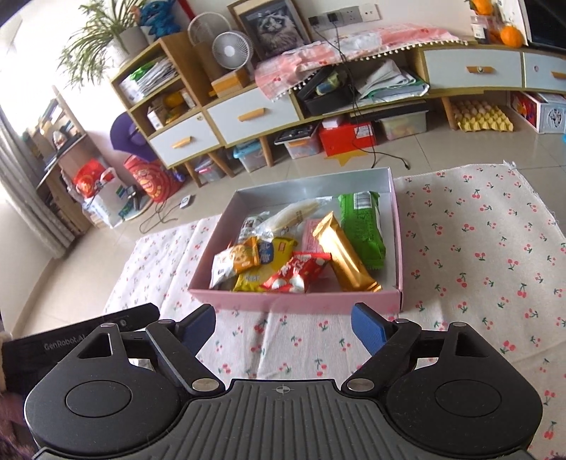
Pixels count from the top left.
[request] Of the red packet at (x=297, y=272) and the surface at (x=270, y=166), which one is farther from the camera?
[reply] The surface at (x=270, y=166), by depth.
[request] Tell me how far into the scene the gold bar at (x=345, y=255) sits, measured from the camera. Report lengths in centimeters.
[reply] The camera is 26.2 cm from the gold bar at (x=345, y=255).
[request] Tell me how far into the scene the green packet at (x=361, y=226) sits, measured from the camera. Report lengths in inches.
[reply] I'd say 10.9 in.
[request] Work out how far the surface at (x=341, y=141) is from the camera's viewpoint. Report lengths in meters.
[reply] About 1.010 m from the camera.
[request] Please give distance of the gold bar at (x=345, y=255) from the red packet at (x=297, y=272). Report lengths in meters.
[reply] They're about 0.052 m apart.
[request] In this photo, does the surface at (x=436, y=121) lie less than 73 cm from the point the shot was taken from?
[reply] no
